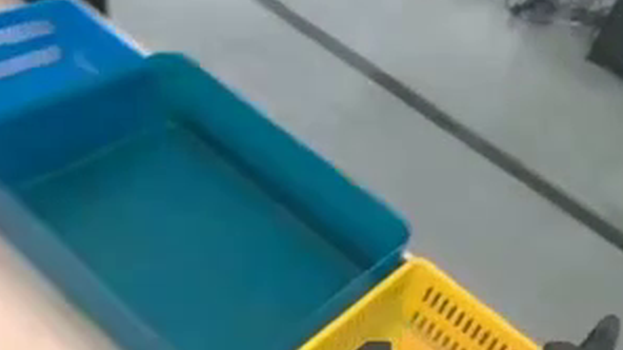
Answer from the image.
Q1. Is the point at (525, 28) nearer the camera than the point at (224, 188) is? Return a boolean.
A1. False

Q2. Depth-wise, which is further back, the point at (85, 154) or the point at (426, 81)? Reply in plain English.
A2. It would be the point at (426, 81).

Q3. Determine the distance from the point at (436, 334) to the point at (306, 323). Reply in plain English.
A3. ~118 mm

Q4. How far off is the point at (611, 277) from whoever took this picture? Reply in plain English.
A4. It's about 1757 mm away.

